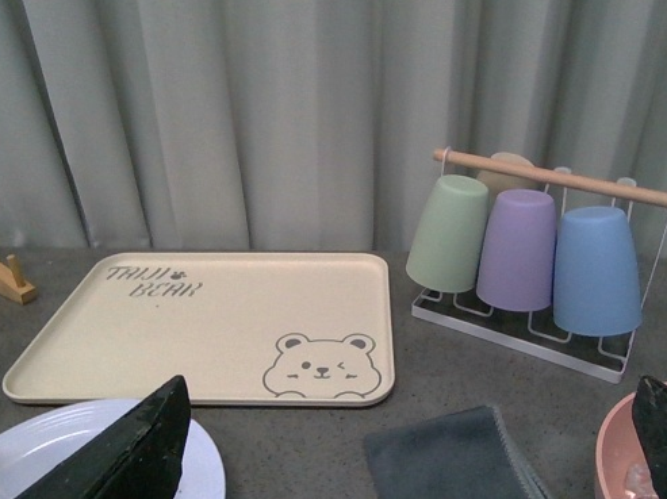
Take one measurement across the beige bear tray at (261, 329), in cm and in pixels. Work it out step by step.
Actual size ≈ 38.5 cm
Edge pixels: (42, 329), (390, 329)
Size in the image = 390 − 42 = 348 px
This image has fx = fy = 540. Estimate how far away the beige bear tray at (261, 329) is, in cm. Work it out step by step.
Depth = focal length × actual size / size in the image = 540 × 38.5 / 348 = 59.7 cm
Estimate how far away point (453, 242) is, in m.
0.544
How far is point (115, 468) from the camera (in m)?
0.072
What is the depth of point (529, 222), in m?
0.510
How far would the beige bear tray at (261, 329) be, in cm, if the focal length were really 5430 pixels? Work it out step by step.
Depth = focal length × actual size / size in the image = 5430 × 38.5 / 348 = 600.7 cm
